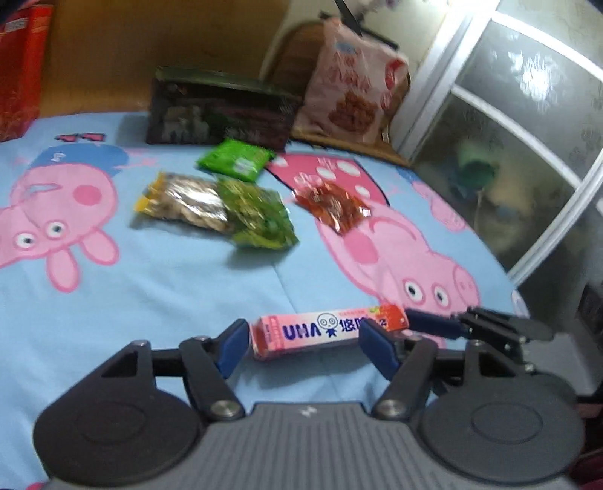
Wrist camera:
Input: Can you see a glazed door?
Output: yes
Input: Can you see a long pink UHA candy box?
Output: yes
